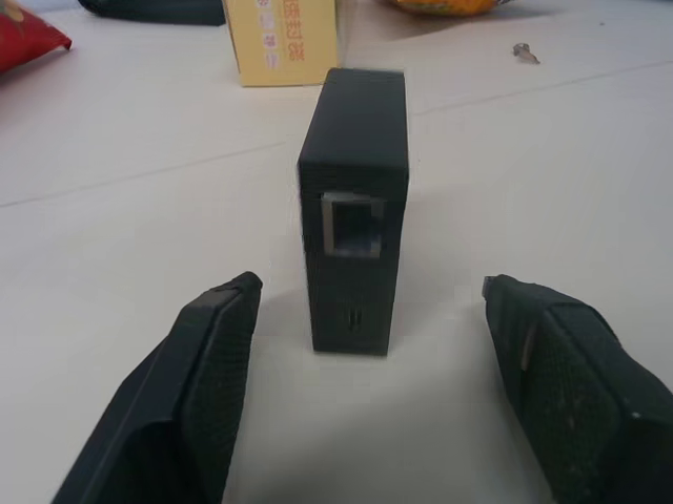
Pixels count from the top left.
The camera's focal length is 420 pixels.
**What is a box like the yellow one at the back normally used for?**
Packaging and holding goods

**Distance from pixel [465, 289] to pixel [636, 364], in centimeters?**
~5.8 centimeters

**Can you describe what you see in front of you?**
A black rectangular block with a silvery square frame on its front stands upright on a pale surface, between my two dark gripper fingers. Behind it are a yellow box with printed characters, a partly visible orange item and a dark object, with something red at the left edge. A small brownish scrap also lies on the surface at the upper right.

**If I'm looking through this camera, how far away is pixel [327, 458], in centimeters?**
~8.7 centimeters

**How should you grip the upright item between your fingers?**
Center the fingers on its two opposite sides and close gently so it doesn't tip over.

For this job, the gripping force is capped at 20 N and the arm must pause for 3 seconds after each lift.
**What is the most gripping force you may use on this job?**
20 N

**I want to know how far pixel [188, 395] is from the small black box at [354, 205]. Report lengths in centimeters.**
~4.0 centimeters

**Find the distance between the small black box at [354, 205] and the camera. Report lengths in centimeters.**
~7.3 centimeters

